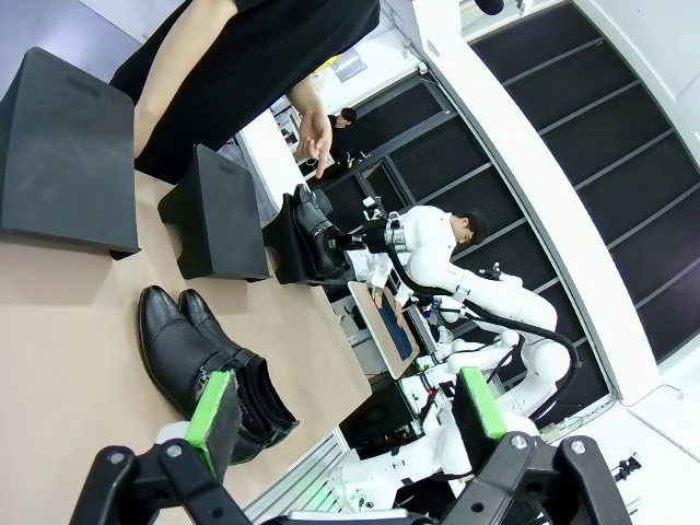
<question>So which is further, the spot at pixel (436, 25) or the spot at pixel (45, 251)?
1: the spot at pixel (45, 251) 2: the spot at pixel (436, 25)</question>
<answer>2</answer>
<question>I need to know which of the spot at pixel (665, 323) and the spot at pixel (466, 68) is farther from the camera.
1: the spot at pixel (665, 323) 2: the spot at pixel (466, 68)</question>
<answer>2</answer>
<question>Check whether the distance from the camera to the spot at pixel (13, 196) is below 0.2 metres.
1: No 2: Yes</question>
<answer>1</answer>
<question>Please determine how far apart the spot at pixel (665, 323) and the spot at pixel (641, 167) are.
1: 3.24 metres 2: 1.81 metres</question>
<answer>2</answer>
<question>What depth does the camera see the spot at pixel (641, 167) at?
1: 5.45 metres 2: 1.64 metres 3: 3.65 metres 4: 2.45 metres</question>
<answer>3</answer>
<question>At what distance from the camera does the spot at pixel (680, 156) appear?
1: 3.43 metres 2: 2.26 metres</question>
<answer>1</answer>
